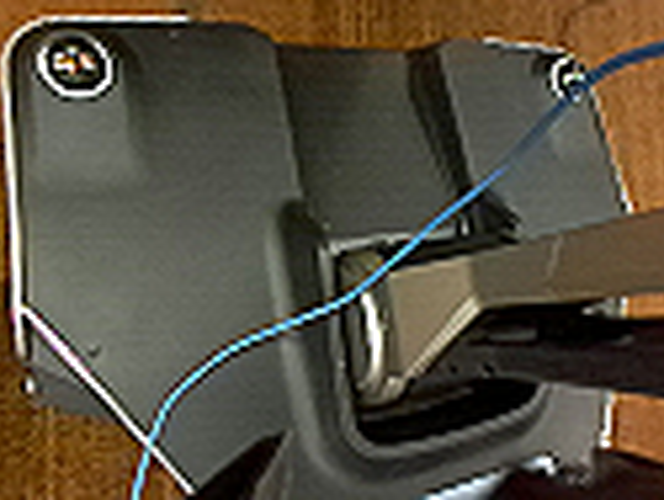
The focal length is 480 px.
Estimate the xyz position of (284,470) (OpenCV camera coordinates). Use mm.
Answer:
(-11, 53, 116)

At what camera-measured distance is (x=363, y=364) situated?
1.166ft

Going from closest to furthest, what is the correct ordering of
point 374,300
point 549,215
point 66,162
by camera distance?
point 374,300
point 66,162
point 549,215

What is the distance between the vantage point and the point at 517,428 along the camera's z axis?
0.45 m

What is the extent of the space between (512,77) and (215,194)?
382 millimetres

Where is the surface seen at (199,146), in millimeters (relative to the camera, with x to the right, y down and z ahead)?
(-113, -89, 421)

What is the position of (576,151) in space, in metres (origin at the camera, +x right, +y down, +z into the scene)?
(0.298, -0.120, 0.570)

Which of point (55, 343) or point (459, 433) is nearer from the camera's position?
point (55, 343)

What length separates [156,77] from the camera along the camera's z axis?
0.42 meters

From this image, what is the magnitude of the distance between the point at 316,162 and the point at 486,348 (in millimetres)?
274

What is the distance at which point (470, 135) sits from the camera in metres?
0.52

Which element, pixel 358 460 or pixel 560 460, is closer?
pixel 358 460

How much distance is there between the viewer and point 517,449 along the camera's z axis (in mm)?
450

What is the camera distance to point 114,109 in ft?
1.33

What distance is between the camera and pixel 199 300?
39.1cm

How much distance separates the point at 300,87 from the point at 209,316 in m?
0.26

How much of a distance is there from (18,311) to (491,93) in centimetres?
50.2

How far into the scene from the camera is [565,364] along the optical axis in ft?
0.73

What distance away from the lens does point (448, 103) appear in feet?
1.73

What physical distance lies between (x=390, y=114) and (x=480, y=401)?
318mm

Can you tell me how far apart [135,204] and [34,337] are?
121 mm

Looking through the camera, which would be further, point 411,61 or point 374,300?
point 411,61

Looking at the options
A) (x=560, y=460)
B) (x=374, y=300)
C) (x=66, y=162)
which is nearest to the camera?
(x=374, y=300)
